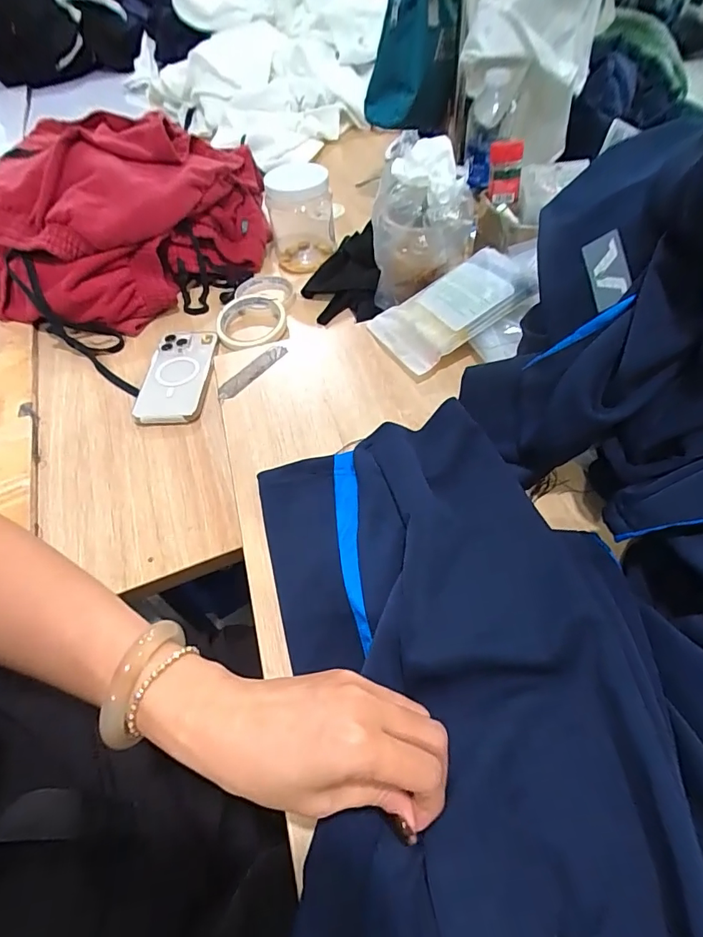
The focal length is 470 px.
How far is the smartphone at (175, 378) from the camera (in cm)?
59.5
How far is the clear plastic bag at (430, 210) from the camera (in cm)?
55.0
